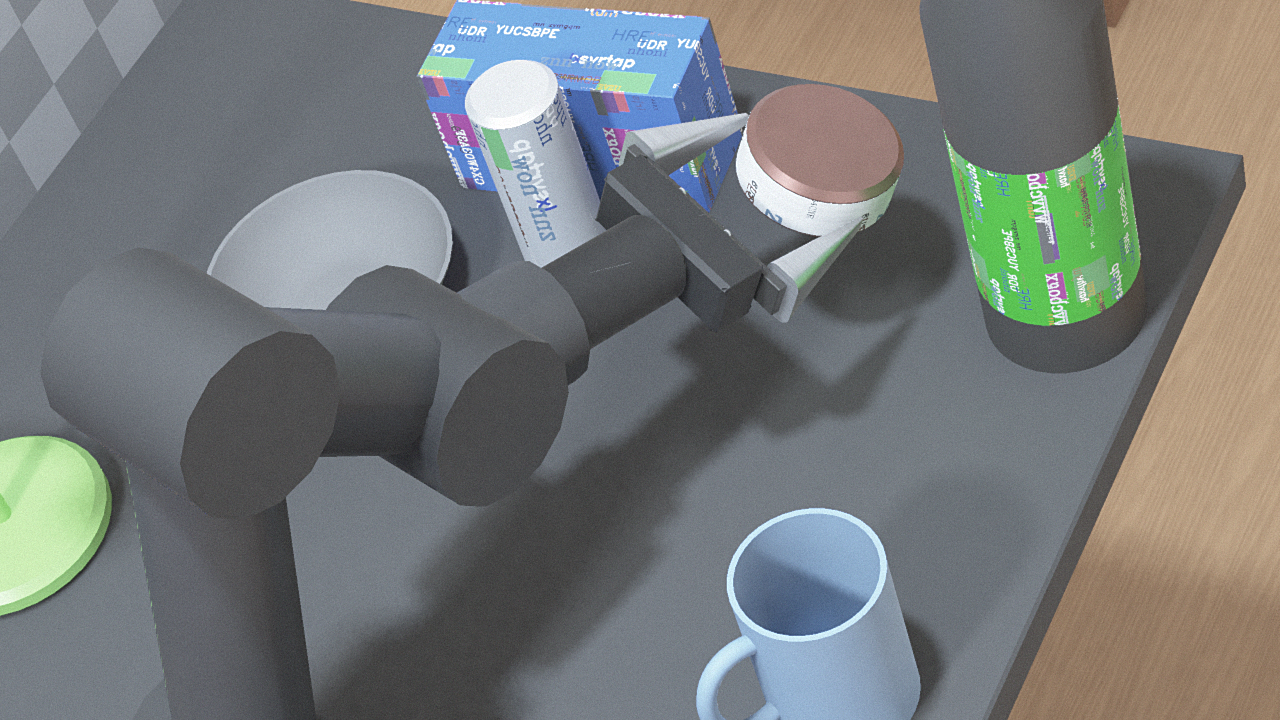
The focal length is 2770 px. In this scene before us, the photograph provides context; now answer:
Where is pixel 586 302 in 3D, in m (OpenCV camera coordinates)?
(-0.026, -0.028, 1.346)

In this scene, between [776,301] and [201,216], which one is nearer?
[776,301]

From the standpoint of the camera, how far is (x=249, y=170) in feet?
5.688

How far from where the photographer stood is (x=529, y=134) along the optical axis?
59.69 inches

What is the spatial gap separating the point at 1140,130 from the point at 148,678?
1.589 m

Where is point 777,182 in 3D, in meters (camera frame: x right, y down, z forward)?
(0.071, -0.092, 1.429)

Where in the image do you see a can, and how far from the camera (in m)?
(534, 158), 1.530 m

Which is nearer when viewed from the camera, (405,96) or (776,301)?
(776,301)

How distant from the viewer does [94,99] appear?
70.83 inches

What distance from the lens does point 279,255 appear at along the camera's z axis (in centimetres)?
165.6

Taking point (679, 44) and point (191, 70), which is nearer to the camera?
point (679, 44)

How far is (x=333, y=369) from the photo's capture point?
45.99 inches

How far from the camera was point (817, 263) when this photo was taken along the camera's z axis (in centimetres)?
140.1

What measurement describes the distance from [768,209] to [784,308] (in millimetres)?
69

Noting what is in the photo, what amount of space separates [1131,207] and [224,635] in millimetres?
525

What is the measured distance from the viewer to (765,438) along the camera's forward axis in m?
1.498

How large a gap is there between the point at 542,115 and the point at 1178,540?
45.23 inches

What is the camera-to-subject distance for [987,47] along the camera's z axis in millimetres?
1307
